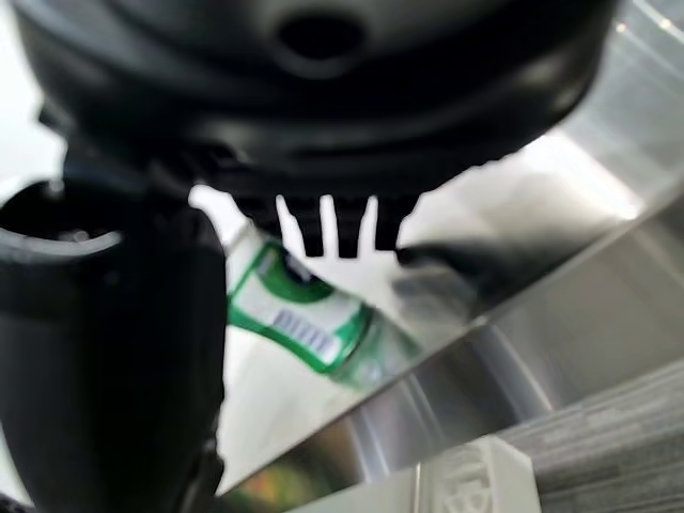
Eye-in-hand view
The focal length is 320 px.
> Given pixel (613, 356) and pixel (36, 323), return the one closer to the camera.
Pixel (36, 323).
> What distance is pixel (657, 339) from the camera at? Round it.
8 cm.
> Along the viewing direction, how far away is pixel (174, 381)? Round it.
6 cm.
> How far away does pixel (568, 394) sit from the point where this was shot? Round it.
10 cm.
